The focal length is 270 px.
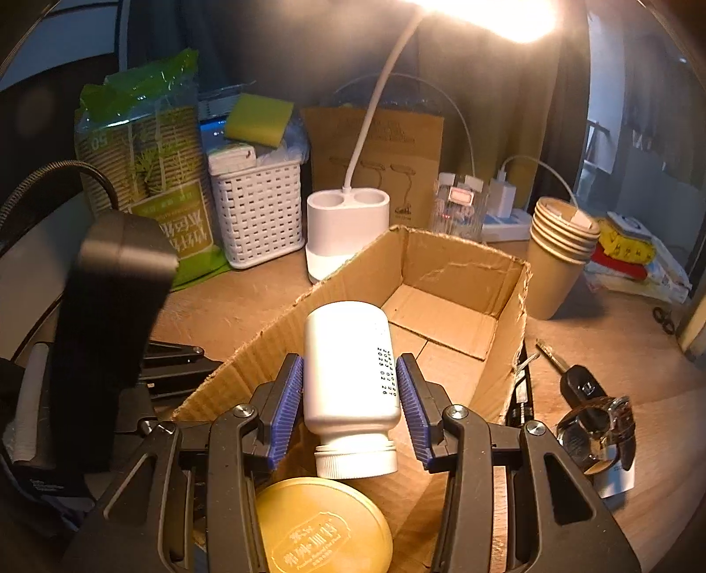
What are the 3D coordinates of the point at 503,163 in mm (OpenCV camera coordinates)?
(237, -192, 337)

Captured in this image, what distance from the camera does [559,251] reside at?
0.184m

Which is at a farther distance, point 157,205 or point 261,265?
point 261,265

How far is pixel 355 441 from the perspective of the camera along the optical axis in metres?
0.089

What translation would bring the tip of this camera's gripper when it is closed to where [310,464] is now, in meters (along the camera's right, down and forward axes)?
(-0.025, 0.074, 0.013)

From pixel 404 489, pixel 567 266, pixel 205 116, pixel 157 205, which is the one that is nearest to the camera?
pixel 404 489

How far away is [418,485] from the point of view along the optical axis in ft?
0.415

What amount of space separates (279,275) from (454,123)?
31.4cm

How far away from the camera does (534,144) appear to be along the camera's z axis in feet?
0.974

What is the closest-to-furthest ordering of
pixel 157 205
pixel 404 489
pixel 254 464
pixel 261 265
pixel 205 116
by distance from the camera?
1. pixel 254 464
2. pixel 404 489
3. pixel 157 205
4. pixel 261 265
5. pixel 205 116

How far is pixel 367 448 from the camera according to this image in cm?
8.7

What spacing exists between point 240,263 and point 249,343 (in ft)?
0.595

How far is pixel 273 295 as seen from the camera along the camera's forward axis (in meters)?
0.268

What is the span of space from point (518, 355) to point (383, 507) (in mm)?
115

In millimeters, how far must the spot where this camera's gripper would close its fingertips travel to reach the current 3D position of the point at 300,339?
49

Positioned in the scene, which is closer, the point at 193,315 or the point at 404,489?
the point at 404,489

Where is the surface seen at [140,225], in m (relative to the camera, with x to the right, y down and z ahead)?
(-0.062, -0.019, 0.062)

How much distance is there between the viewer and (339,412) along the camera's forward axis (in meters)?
0.091

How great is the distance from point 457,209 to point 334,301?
6.06 inches

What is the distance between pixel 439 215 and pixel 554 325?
0.567ft

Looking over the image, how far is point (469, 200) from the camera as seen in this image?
0.758 feet

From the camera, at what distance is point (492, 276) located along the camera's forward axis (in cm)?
21.2

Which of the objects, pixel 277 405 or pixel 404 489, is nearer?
pixel 277 405

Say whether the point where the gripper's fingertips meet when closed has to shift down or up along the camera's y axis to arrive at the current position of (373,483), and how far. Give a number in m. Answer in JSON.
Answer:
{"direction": "down", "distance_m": 0.080}

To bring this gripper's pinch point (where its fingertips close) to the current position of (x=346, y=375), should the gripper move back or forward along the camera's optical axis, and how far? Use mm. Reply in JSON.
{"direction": "back", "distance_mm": 29}

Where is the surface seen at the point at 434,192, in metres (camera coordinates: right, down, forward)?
(0.089, -0.100, 0.264)

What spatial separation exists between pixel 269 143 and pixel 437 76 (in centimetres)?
25.0
